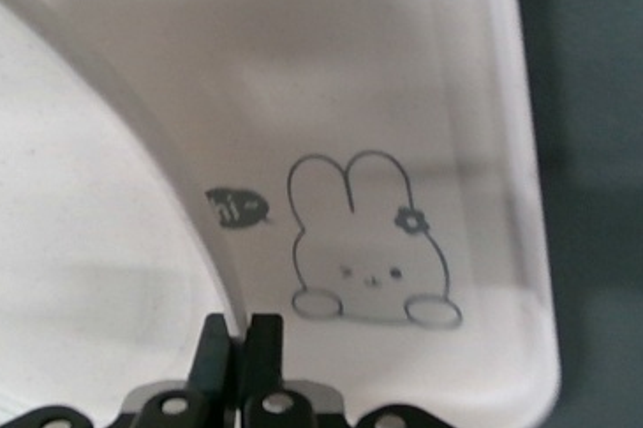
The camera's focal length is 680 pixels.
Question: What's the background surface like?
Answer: It's a plain, dark grey-green surface, visible along the right side.

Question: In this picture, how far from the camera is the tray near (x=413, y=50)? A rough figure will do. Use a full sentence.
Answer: From where the picture was taken, the tray near (x=413, y=50) is about 19 centimetres away.

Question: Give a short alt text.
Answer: A black gripper over a white tray-like item printed with a line-drawn bunny and a small "hi" speech bubble.

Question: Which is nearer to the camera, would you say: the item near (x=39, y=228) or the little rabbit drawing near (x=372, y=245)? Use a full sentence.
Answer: The nearer to the camera, of the item near (x=39, y=228) and the little rabbit drawing near (x=372, y=245), is the item near (x=39, y=228).

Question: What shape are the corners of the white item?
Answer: Rounded

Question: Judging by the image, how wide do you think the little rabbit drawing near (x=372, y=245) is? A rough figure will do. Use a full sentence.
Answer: The estimated width of the little rabbit drawing near (x=372, y=245) is 5 centimetres.

